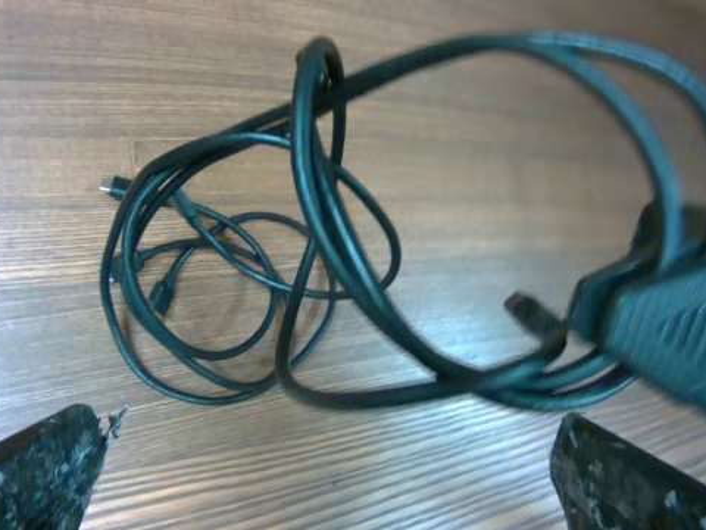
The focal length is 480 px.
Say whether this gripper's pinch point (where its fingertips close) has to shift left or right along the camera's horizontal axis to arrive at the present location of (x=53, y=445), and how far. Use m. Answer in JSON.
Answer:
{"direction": "left", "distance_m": 0.045}

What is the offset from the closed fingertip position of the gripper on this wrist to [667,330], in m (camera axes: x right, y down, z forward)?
(0.087, -0.017, 0.033)

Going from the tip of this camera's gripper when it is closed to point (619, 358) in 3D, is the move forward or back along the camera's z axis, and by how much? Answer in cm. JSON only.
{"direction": "forward", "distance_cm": 3.3}

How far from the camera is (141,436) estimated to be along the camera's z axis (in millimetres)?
293

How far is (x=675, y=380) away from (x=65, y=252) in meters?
0.322

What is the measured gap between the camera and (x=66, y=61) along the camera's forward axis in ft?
1.077

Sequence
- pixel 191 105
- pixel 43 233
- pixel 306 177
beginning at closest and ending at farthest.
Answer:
pixel 306 177 < pixel 43 233 < pixel 191 105

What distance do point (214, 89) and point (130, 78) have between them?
62 mm

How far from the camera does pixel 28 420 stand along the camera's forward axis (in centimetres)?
26.8

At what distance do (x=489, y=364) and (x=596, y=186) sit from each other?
0.277 metres

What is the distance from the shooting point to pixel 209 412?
31.4 centimetres

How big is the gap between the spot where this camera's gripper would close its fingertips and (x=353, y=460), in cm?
27.9

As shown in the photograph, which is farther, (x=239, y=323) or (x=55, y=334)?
(x=239, y=323)

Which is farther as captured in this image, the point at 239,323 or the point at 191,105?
the point at 191,105

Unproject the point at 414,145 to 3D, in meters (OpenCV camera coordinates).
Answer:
(0.057, -0.113, 0.454)

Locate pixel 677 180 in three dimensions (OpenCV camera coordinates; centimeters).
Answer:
(43.6, -11.4, 65.5)

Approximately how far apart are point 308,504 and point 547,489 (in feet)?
0.745

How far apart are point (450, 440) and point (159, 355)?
0.239 m

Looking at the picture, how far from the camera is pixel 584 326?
13.0cm

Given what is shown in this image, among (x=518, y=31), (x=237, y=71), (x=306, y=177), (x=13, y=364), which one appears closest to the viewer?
(x=306, y=177)

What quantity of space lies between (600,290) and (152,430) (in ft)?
0.900

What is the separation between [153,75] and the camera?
13.97 inches

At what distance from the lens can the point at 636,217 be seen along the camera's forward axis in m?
0.582

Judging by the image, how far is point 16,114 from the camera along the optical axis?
306 mm

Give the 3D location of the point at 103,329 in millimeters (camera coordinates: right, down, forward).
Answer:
(-160, 41, 298)

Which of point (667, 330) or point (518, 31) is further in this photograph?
point (518, 31)

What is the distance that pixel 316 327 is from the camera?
0.364 meters
